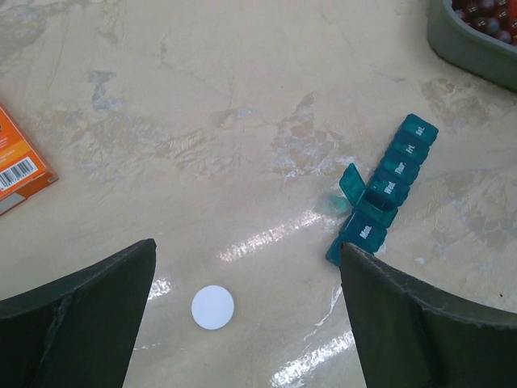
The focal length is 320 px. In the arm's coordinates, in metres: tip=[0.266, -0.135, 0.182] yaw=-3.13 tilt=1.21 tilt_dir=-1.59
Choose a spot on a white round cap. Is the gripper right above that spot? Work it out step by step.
White round cap: at (212, 303)
Spot straight below the gripper: (241, 283)
Error right in the image ≈ -0.026 m
Error up in the image ≈ -0.019 m
Image right, in the arm's axes = (cos(yaw), sin(yaw)) = (cos(-3.13), sin(-3.13)) = (-1.000, -0.012)
Image up, in the arm's axes = (-sin(yaw), cos(yaw)) = (0.012, -1.000)
Move = error right · image right + error up · image up = -0.026 · (-1.000, -0.012) + (-0.019) · (0.012, -1.000) = (0.026, 0.019) m
New position = tip + move = (0.266, -0.135) + (0.026, 0.019) = (0.292, -0.116) m
Distance to move = √(0.026² + 0.019²) = 0.032 m
Lined up (within 0.02 m)? 0.032 ≥ 0.02, so no
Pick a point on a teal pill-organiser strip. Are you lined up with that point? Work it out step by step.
Teal pill-organiser strip: at (376, 201)
Spot straight below the gripper: (241, 283)
Error right in the image ≈ 0.137 m
Error up in the image ≈ 0.080 m
Image right, in the arm's axes = (cos(yaw), sin(yaw)) = (cos(-3.13), sin(-3.13)) = (-1.000, -0.012)
Image up, in the arm's axes = (-sin(yaw), cos(yaw)) = (0.012, -1.000)
Move = error right · image right + error up · image up = 0.137 · (-1.000, -0.012) + 0.080 · (0.012, -1.000) = (-0.136, -0.082) m
New position = tip + move = (0.266, -0.135) + (-0.136, -0.082) = (0.130, -0.217) m
Distance to move = √((-0.136)² + (-0.082)²) = 0.159 m
Lined up (within 0.02 m)? 0.159 ≥ 0.02, so no
